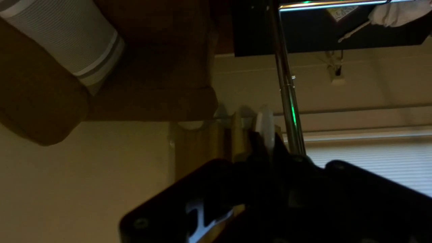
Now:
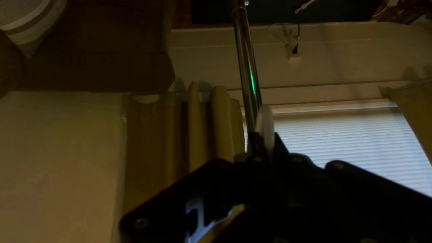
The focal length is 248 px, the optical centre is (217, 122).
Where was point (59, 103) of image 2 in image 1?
[115, 128]
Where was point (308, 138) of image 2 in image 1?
hidden
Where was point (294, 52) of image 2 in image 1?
[337, 73]
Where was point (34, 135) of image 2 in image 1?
[95, 159]
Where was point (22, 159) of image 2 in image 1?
[85, 180]
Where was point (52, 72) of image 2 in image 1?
[112, 107]
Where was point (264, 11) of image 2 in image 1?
[306, 42]
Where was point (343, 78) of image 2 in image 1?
[392, 101]
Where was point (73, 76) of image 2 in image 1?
[129, 109]
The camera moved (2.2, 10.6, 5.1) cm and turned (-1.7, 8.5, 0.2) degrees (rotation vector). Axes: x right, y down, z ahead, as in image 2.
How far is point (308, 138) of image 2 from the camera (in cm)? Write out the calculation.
Match in image 1: hidden, so can't triangulate
Depth ≈ 131.6 cm
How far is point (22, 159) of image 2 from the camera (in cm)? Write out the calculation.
Match in image 1: (85, 180)
Lens distortion: small
Without the rotation = (85, 180) rotated by (1.7, -8.5, -0.2) degrees = (35, 178)
Parallax in y = 178 - 159 = 19 px
Pixels from centre = 178 - 122 = 56 px
Depth = (focal length × move down - pixels from centre × move ahead) / parallax = (248 × 10.6 - 56 × 5.1) / 19 = (2628.8 - 285.6) / 19 = 2343.2 / 19 = 123.3 cm
